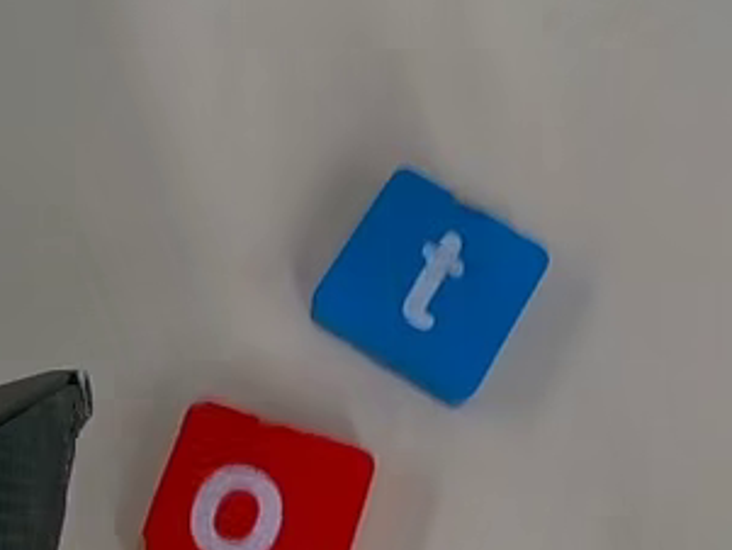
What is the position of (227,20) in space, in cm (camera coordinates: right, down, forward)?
(-2.7, -5.0, 19.3)

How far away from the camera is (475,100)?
188mm

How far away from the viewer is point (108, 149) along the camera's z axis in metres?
0.181

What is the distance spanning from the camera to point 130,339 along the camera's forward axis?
0.542 feet

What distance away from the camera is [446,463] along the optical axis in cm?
16.1

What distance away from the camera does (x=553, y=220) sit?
0.586 feet

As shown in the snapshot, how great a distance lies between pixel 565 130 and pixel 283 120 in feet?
0.178

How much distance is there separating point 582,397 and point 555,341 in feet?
0.036

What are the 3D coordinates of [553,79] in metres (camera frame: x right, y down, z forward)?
(0.037, -0.039, 0.191)

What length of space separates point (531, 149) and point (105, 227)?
0.264ft

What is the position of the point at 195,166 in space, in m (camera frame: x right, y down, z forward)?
(-0.032, -0.020, 0.180)

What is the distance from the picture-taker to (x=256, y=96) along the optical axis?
7.34 inches

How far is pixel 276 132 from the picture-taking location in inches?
7.22

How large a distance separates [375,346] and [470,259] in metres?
0.024

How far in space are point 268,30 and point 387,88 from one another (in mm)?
27

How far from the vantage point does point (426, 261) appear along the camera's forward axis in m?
0.173

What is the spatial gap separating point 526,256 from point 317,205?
3.9cm

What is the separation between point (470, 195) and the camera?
0.589 ft
